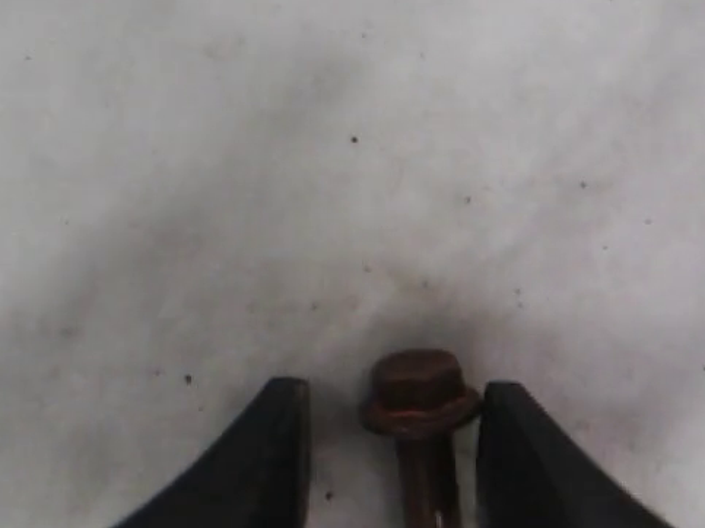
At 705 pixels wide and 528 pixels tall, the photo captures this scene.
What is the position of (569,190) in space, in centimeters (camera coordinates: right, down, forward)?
(4.0, -1.4, 13.0)

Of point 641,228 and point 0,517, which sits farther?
point 641,228

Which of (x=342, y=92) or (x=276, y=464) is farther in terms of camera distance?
(x=342, y=92)

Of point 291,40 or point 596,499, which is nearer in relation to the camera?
point 596,499

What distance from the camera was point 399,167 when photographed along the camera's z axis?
0.122 m

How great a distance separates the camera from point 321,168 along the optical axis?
0.392 feet

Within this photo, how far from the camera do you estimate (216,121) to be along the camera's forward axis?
0.115 metres

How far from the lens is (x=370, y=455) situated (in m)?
0.125

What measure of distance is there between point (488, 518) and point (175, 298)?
0.195 feet

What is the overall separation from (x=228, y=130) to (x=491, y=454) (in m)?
0.065

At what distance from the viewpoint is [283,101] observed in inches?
4.62

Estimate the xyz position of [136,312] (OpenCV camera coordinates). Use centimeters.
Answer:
(-3.3, 0.8, 11.4)

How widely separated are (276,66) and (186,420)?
5.9 centimetres

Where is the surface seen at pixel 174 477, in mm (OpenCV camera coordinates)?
(-28, 34, 117)

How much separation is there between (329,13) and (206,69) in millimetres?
22

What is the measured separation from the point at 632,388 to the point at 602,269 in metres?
0.024

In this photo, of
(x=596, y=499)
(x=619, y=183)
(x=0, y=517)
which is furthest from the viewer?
(x=619, y=183)

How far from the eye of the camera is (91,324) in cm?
11.3

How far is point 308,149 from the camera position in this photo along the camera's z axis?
0.389 ft

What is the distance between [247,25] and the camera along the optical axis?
0.378 feet

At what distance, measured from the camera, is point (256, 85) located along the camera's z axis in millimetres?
116

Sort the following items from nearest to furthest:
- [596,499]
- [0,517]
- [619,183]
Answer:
[596,499] < [0,517] < [619,183]
